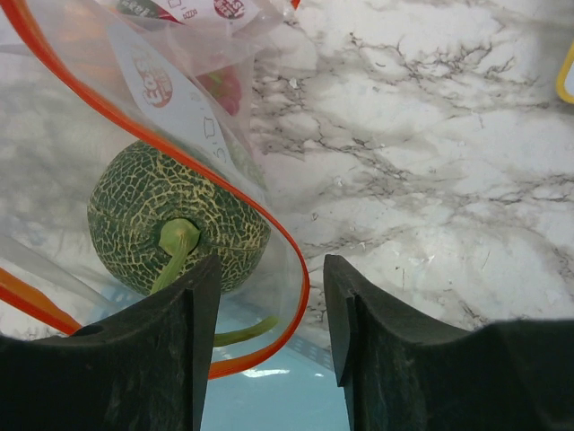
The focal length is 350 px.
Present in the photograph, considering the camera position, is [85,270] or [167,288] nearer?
[167,288]

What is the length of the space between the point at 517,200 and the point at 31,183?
55.3 cm

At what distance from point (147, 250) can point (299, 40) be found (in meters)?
0.312

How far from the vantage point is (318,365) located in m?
0.363

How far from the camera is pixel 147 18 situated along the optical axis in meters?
0.284

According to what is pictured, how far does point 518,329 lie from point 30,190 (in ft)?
1.716

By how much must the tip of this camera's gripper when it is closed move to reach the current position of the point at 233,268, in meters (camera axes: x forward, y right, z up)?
(0.063, -0.026, -0.012)

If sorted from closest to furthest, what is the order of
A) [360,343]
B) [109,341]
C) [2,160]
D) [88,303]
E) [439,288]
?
[109,341] < [360,343] < [439,288] < [88,303] < [2,160]

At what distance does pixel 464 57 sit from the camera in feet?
1.216

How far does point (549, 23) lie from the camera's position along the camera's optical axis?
1.185 feet

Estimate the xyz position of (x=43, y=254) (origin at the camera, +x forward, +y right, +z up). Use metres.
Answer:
(0.420, -0.295, -0.045)

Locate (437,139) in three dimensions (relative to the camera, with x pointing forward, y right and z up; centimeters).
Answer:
(36.7, 15.5, 8.1)

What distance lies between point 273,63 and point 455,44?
0.645 feet

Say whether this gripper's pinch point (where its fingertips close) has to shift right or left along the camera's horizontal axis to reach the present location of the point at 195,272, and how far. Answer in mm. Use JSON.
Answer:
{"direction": "left", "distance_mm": 24}

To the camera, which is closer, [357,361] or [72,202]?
[357,361]

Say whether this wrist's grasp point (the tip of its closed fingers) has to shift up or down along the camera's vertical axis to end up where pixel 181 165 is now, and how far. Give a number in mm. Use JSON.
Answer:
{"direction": "up", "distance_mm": 47}

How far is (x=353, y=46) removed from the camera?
389 millimetres

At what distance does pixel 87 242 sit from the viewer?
1.355 feet

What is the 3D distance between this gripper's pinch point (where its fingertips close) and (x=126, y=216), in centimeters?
9.4

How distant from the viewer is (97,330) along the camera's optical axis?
2.90 inches

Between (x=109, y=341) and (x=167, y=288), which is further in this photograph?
(x=167, y=288)

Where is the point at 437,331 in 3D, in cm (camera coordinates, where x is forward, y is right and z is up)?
(6.8, 2.9, -2.2)

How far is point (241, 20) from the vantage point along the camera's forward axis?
28.9 cm

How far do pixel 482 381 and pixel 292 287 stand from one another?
0.341 meters

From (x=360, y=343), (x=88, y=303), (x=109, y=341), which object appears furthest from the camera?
(x=88, y=303)

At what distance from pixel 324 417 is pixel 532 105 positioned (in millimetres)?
383

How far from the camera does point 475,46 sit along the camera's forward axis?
370 millimetres
